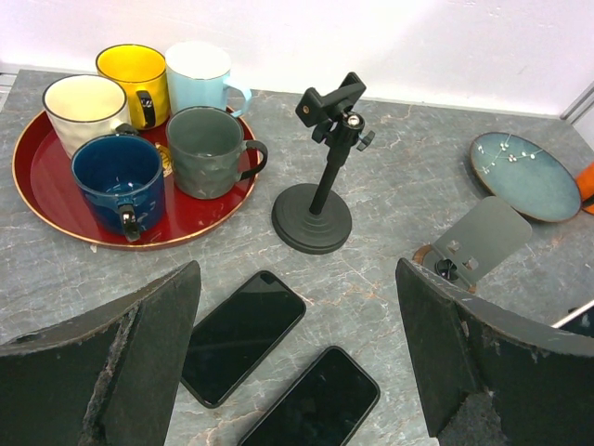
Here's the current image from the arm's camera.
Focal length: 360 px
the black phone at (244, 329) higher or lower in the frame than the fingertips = lower
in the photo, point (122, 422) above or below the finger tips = below
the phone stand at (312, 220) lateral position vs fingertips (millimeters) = 15 right
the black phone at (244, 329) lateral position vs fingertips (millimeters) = 60 left
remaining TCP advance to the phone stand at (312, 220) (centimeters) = 23.1
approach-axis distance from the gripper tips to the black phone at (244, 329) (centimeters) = 8.2
